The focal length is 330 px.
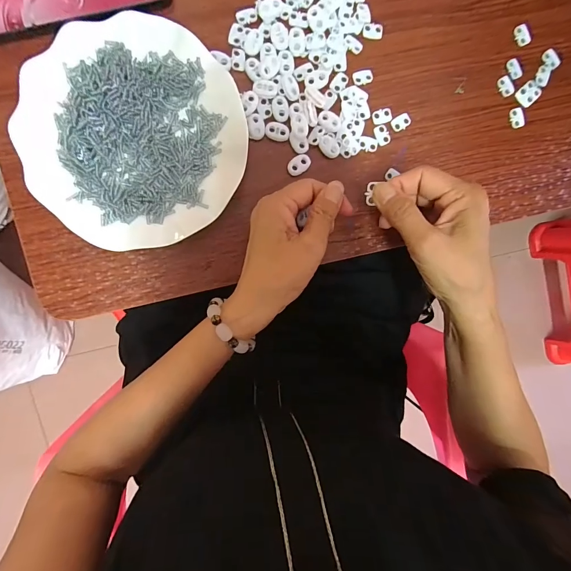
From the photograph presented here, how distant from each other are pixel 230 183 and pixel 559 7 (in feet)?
1.205

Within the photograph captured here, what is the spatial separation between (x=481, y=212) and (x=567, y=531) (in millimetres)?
249

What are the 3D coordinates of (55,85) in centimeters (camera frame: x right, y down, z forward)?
(-19.2, -16.7, 27.8)

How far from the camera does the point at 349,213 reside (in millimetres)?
275

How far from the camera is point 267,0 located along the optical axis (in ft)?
0.961

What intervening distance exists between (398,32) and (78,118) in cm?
30.2

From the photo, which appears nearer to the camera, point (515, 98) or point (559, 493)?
point (559, 493)

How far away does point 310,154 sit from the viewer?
317 mm

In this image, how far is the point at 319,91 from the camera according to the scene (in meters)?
0.308

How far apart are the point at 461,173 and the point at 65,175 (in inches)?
14.56

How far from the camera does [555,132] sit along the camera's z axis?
34.0 centimetres

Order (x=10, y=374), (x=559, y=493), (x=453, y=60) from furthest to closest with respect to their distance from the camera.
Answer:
(x=10, y=374), (x=453, y=60), (x=559, y=493)

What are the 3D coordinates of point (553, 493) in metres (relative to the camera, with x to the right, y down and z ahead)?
(0.221, 0.171, 0.274)

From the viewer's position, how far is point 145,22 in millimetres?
275

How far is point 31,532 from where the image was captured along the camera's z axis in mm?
232

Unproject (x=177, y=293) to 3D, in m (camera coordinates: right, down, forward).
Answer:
(-0.103, 0.008, 0.315)

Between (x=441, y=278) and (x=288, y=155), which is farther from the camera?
(x=288, y=155)

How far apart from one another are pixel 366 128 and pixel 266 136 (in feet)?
0.320

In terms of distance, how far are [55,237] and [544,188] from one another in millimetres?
481

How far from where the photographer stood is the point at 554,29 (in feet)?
1.067

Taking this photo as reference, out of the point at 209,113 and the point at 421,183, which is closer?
the point at 421,183

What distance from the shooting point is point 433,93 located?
32.4cm

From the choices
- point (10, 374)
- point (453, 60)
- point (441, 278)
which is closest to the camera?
point (441, 278)
